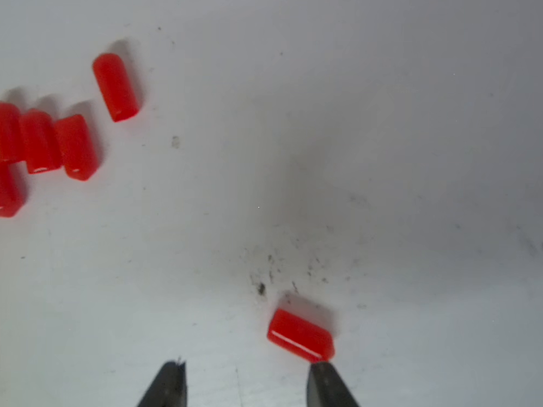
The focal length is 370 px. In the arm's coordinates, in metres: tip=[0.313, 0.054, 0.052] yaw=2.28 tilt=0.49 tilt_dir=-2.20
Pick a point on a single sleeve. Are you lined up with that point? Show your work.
Single sleeve: pixel (301, 335)
Spot straight below the gripper: (256, 314)
Gap right in the picture: about 0.017 m
Gap up in the picture: about -0.004 m
Picture right, in the arm's axes = (cos(yaw), sin(yaw)) = (cos(2.28), sin(2.28)) = (-0.651, 0.759)
Picture up, in the arm's axes = (-sin(yaw), cos(yaw)) = (-0.759, -0.651)
Move = gap right * picture right + gap up * picture up = 0.017 * (-0.651, 0.759) + (-0.004) * (-0.759, -0.651) = (-0.008, 0.016) m
Target = tip + move = (0.313, 0.054) + (-0.008, 0.016) = (0.305, 0.070) m
Length of the move = sqrt((-0.008)^2 + 0.016^2) = 0.018 m
Lined up (within 0.02 m)? 0.018 < 0.02, so yes
